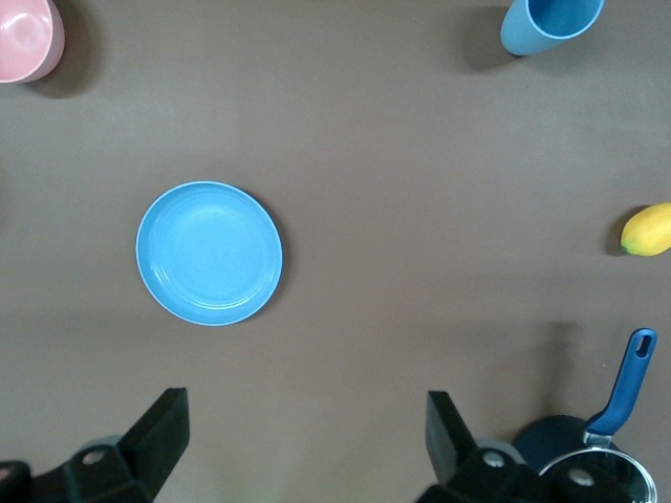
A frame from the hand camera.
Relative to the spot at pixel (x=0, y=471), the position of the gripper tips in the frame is higher.
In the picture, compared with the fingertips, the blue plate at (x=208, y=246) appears higher.
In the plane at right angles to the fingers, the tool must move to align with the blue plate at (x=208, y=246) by 16cm left and 2cm up.
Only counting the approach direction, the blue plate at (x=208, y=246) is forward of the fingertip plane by 40cm.
